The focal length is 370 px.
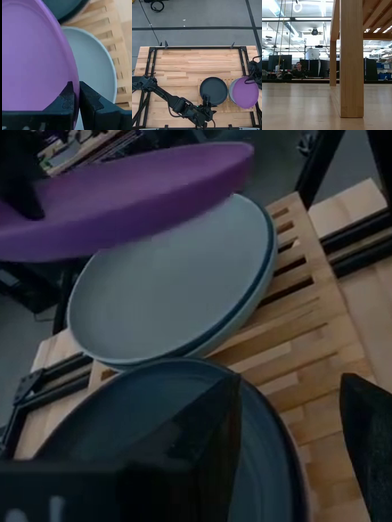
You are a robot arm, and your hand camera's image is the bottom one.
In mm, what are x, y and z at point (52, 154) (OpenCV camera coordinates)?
(-973, -1194, 2787)

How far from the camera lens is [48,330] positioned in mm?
2962

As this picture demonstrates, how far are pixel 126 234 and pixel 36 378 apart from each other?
2.044 ft

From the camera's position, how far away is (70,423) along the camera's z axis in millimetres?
269

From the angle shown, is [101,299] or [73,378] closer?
[101,299]

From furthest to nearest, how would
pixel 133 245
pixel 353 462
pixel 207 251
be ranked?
1. pixel 133 245
2. pixel 207 251
3. pixel 353 462

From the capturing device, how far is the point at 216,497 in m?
0.070

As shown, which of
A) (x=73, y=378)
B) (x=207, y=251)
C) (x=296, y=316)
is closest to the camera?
(x=296, y=316)

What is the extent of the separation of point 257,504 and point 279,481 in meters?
0.017

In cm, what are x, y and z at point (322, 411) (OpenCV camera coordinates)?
(7.7, 5.3, 21.7)

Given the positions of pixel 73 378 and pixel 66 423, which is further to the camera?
pixel 73 378

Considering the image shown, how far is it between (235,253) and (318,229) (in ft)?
1.052

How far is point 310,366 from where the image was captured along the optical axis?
0.794ft

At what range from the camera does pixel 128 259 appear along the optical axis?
1.238ft

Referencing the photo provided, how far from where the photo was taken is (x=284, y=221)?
0.350 m

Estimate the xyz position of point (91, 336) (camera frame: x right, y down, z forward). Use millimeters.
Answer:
(-85, 9, 330)

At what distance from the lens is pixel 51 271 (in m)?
2.994

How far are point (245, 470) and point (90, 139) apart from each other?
9.110 ft

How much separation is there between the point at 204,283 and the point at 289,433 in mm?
160

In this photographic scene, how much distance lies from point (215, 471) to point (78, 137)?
10.028ft

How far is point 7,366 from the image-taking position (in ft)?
9.795

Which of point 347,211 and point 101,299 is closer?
point 101,299

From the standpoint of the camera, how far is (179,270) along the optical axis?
1.099ft
